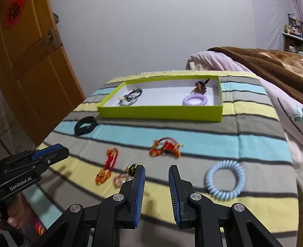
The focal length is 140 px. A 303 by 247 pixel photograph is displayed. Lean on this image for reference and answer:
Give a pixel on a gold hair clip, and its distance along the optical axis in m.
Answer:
(126, 174), 0.197 m

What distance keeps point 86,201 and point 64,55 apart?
42.53 inches

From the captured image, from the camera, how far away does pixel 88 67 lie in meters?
1.242

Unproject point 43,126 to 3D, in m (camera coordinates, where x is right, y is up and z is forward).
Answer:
(-1.153, -0.005, 1.211)

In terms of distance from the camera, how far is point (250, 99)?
261mm

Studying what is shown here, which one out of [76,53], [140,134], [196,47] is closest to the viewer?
[140,134]

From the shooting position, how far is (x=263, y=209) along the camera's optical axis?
0.334 ft

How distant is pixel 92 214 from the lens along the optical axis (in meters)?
0.063

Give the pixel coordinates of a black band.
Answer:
(85, 125)

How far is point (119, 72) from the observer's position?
133.0cm

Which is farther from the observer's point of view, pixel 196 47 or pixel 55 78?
pixel 196 47

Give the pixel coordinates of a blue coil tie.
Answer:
[225, 179]

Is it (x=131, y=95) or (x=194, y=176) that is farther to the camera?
(x=131, y=95)

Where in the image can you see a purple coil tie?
(194, 100)

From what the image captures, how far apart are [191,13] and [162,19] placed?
0.990ft

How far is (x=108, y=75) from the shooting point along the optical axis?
133.1cm

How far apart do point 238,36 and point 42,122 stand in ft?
7.594

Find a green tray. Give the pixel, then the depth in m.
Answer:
(161,114), 0.272 m

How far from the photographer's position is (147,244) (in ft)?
0.372

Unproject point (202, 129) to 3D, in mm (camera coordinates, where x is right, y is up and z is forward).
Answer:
(86, -10, 231)

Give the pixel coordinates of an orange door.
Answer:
[29,66]

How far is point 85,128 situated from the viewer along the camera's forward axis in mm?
310
